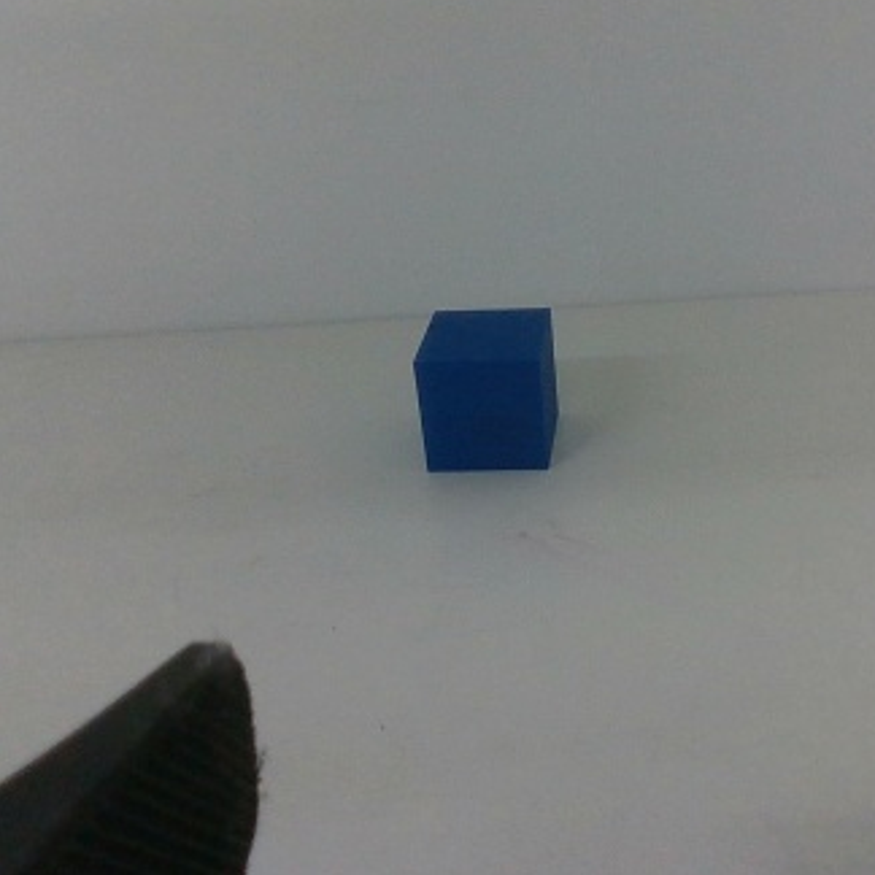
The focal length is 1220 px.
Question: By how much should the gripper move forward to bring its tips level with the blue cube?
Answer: 0.344 meters.

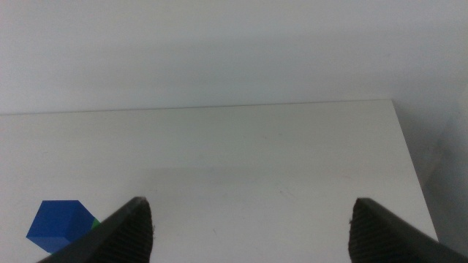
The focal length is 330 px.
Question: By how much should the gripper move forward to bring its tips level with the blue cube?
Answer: 0.257 meters.

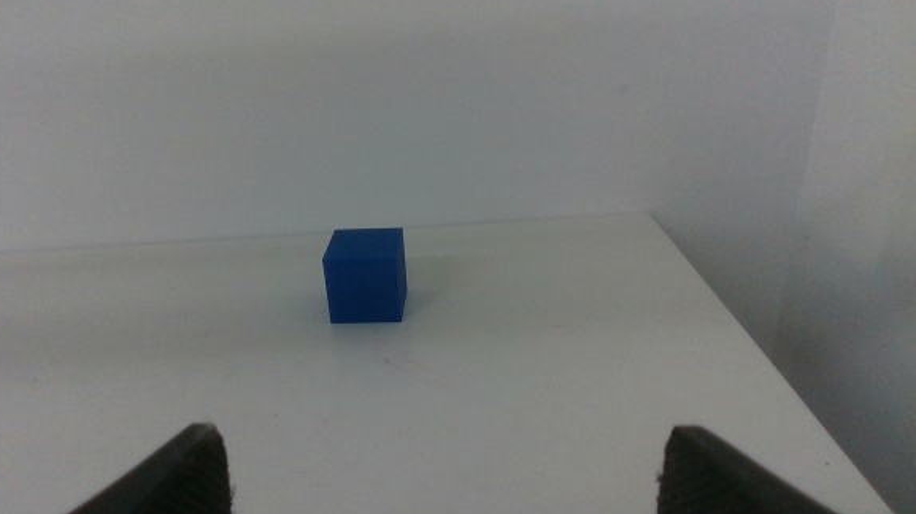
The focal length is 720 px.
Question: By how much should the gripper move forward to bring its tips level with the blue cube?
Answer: 0.345 meters.

